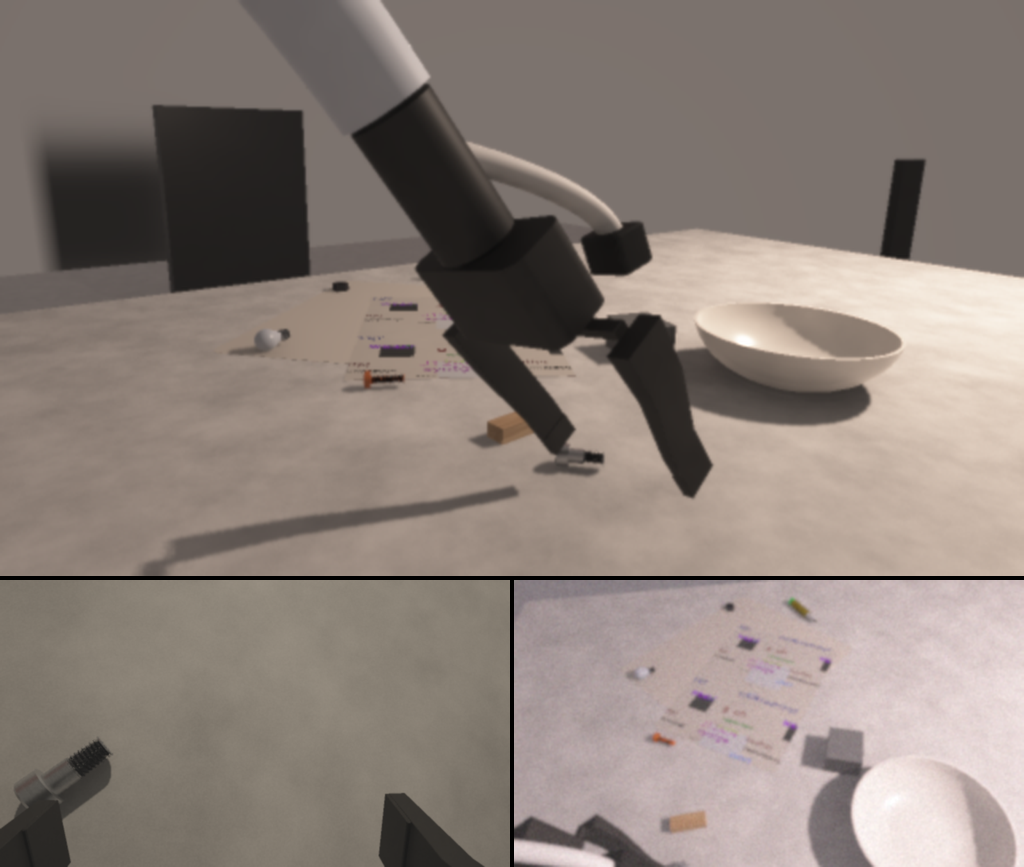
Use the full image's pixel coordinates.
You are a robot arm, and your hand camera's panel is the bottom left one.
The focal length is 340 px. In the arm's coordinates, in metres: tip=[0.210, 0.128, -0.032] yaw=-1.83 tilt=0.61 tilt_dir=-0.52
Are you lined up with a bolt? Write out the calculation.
Bolt: at (61, 774)
Going straight down, the gripper lands at: (215, 828)
Offset right in the image ≈ -0.057 m
Offset up in the image ≈ 0.019 m
Image right, in the arm's axes = (cos(yaw), sin(yaw)) = (cos(-1.83), sin(-1.83)) = (-0.256, -0.967)
Image up, in the arm's axes = (-sin(yaw), cos(yaw)) = (0.967, -0.256)
Move = offset right * image right + offset up * image up = -0.057 * (-0.256, -0.967) + 0.019 * (0.967, -0.256) = (0.033, 0.050) m
New position = tip + move = (0.210, 0.128) + (0.033, 0.050) = (0.243, 0.178) m
Distance to move = sqrt(0.033^2 + 0.050^2) = 0.060 m
Lined up (within 0.02 m)? 0.060 >= 0.02, so no
